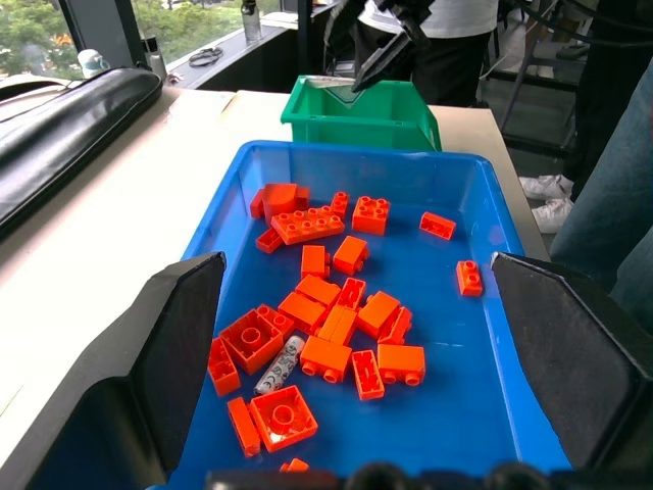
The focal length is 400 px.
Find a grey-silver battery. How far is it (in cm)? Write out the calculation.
Position in the image: (275, 377)
Opposite edges: (263, 393), (301, 339)
Apparent size = sqrt((301 - 263)^2 + (393 - 339)^2) = 66 px
Actual size ≈ 4.1 cm
Distance from the camera = focal length * actual size / apparent size = 400 * 4.1 / 66 = 24.8 cm
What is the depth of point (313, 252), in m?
0.312
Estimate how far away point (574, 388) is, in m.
0.067
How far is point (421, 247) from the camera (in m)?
0.340
